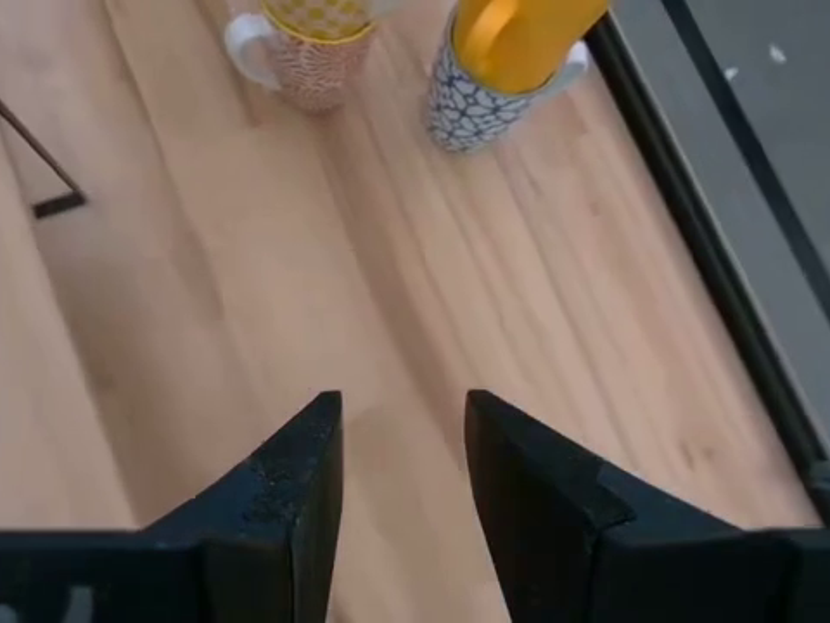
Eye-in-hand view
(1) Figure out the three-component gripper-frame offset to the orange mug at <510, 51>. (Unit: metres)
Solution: right by 0.080 meters, up by 0.087 meters, forward by 0.277 meters
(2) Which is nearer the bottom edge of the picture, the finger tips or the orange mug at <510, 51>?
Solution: the finger tips
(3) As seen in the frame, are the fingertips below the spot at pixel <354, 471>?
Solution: no
